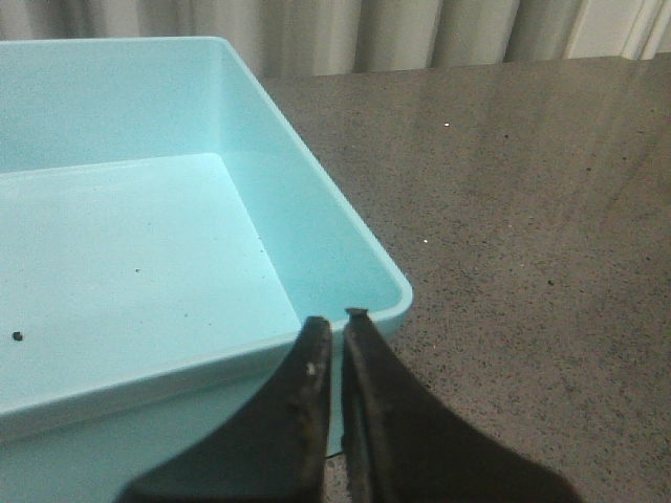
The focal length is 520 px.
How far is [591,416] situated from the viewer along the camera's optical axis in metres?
0.286

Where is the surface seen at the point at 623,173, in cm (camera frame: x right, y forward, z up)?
(29.3, 53.2, 5.8)

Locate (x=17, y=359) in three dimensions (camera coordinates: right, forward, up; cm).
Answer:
(-16.4, 26.9, -6.7)

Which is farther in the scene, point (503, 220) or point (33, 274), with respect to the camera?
point (503, 220)

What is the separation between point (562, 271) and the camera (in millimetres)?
389

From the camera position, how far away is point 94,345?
28.1cm

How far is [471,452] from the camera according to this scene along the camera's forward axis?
0.201ft

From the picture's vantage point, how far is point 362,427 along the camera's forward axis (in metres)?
0.077

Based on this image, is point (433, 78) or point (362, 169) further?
point (433, 78)

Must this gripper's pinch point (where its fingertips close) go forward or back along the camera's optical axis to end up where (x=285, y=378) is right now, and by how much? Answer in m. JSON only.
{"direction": "back", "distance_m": 0.033}

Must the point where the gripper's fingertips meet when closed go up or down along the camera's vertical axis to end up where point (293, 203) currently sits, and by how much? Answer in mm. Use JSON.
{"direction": "up", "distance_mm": 48}

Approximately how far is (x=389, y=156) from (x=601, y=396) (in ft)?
0.926

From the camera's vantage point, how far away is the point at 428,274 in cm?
36.7

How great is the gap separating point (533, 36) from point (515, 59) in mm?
39

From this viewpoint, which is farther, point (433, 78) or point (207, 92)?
point (433, 78)

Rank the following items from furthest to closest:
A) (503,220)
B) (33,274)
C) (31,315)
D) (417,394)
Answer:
(503,220), (33,274), (31,315), (417,394)

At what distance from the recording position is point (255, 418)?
70mm

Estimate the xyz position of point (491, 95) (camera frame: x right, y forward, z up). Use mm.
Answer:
(200, 669, 174)

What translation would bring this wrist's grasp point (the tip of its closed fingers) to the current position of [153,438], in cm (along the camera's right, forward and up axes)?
(-6.1, 5.9, -3.7)

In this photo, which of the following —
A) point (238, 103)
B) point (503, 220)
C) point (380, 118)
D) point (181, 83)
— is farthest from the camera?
point (380, 118)

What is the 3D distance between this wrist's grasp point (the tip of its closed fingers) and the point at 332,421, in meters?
0.017

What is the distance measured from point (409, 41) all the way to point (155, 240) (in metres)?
0.459

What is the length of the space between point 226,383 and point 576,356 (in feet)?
0.783

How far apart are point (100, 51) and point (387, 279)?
29.4 centimetres

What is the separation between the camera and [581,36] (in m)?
0.777

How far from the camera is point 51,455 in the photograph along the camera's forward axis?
160 millimetres

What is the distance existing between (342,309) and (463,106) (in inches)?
17.78
